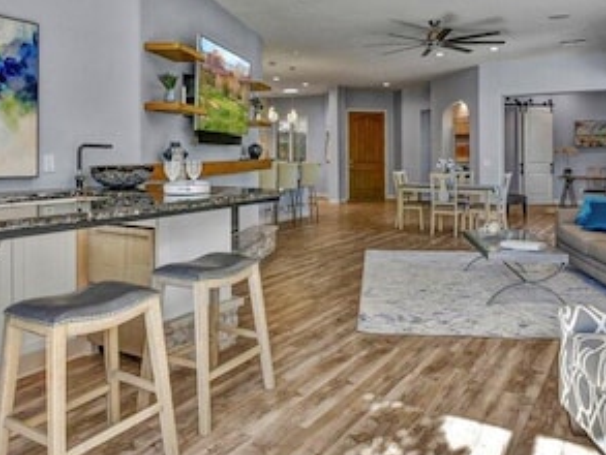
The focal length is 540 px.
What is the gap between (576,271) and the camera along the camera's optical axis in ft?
17.4

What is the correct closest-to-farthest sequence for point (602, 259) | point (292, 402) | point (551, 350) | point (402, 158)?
point (292, 402) → point (551, 350) → point (602, 259) → point (402, 158)

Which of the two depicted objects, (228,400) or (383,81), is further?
(383,81)

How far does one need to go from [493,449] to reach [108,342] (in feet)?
5.35

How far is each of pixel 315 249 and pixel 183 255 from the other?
3900 mm

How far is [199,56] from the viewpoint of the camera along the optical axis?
441cm

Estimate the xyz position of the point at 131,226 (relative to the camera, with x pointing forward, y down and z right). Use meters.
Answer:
(2.98, -0.03, -0.93)

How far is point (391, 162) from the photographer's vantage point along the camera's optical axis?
42.6 feet

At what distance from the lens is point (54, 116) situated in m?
3.41

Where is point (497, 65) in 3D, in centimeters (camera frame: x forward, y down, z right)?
(887, -283, 337)

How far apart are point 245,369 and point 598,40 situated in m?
6.89

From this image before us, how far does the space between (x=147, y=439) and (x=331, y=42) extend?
611cm

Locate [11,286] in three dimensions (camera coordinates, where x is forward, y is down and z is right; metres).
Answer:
(2.89, 0.28, -1.50)

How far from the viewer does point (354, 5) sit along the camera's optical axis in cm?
547

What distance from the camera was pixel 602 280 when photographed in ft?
15.2

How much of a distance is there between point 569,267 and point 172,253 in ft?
14.0

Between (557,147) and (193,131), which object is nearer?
(193,131)

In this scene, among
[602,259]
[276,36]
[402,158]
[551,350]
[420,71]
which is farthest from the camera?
[402,158]

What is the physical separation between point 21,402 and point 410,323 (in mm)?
2400

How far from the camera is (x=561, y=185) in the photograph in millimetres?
11297

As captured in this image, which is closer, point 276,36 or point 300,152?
point 276,36

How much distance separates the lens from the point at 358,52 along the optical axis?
7.99 metres

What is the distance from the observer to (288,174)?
8.62m
